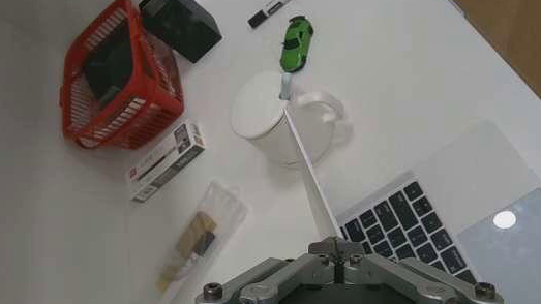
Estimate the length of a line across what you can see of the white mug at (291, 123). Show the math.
True size ≈ 12.2 cm
Edge pixels: (237, 97), (330, 142)
Size in pixels = √((330 - 237)² + (142 - 97)²) = 103 px
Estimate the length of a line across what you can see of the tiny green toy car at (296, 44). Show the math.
True size ≈ 3.6 cm
Edge pixels: (284, 41), (308, 47)
Size in pixels = √((308 - 284)² + (47 - 41)²) = 25 px
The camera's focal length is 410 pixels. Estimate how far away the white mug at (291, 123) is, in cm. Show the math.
Distance = focal length · true size / size in pixels = 410 · 12.2 / 103 = 48.6 cm
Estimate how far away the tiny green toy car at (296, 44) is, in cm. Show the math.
Distance = focal length · true size / size in pixels = 410 · 3.6 / 25 = 59.0 cm
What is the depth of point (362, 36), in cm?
53.7
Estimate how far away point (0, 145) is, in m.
0.553
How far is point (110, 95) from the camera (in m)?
0.689
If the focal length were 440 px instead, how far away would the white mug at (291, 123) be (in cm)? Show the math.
Distance = focal length · true size / size in pixels = 440 · 12.2 / 103 = 52.1 cm
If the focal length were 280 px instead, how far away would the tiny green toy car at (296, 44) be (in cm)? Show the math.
Distance = focal length · true size / size in pixels = 280 · 3.6 / 25 = 40.3 cm
